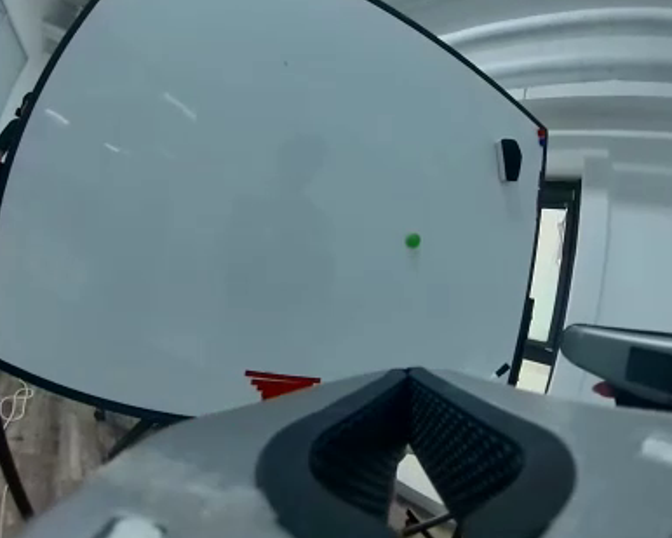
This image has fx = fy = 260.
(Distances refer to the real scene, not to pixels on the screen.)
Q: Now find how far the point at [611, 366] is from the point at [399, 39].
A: 26.6in
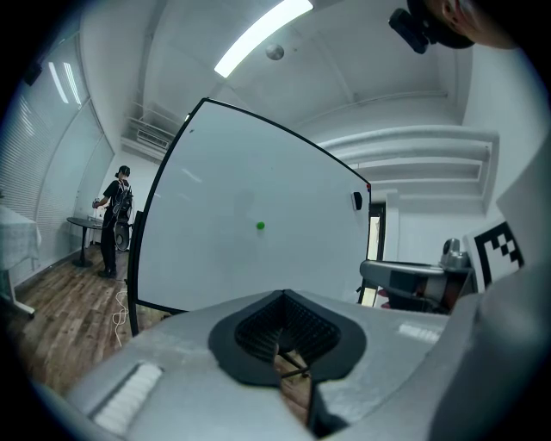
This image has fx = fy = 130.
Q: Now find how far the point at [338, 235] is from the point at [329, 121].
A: 72.1in
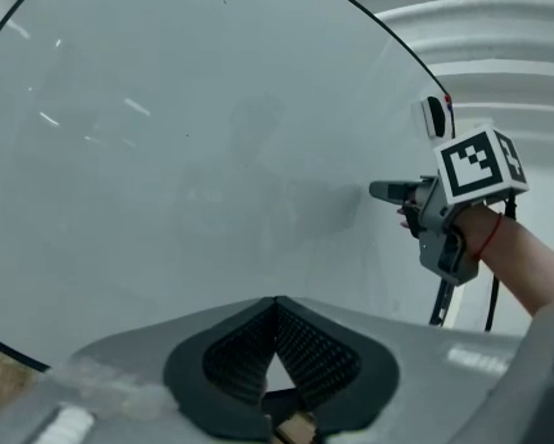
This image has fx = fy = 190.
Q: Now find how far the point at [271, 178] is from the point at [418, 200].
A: 7.3in
